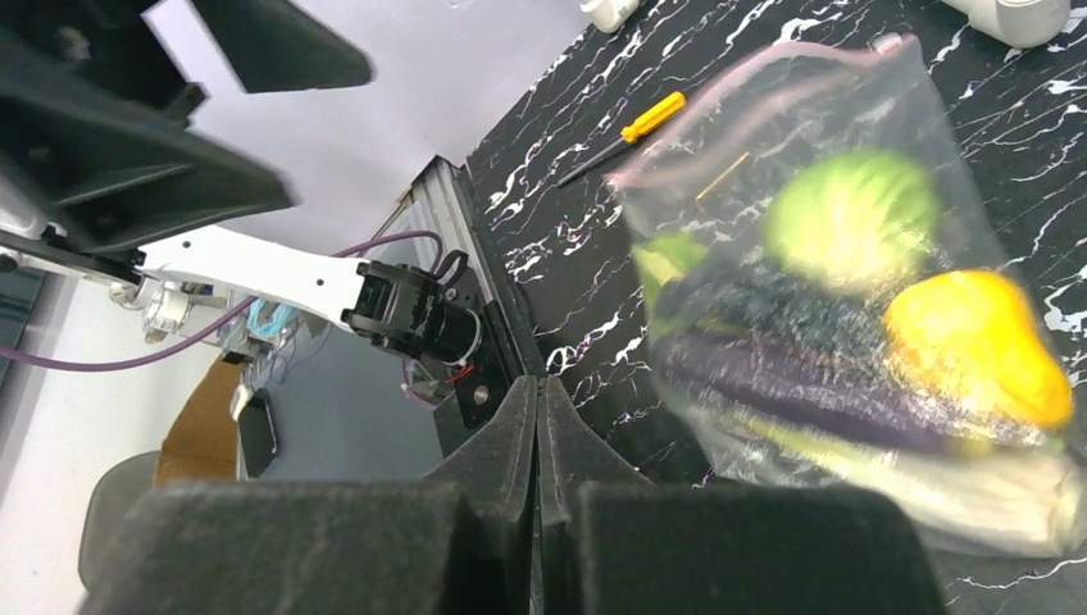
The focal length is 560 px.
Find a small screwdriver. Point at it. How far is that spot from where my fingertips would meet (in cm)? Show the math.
Where the fingertips would meet: pixel (537, 384), depth ≈ 14.9 cm
Small screwdriver: pixel (669, 105), depth ≈ 52.7 cm
Ahead = object depth − fingertip depth = 52.7 − 14.9 = 37.8 cm
Right of the fingertips ≈ 12.1 cm
Down from the fingertips ≈ -21.6 cm
Straight-line distance = √(ahead² + right² + down²) = √(37.8² + 12.1² + (-21.6)²) = 45.2 cm
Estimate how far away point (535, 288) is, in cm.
58.8
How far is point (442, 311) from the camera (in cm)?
56.0
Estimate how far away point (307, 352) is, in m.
0.88
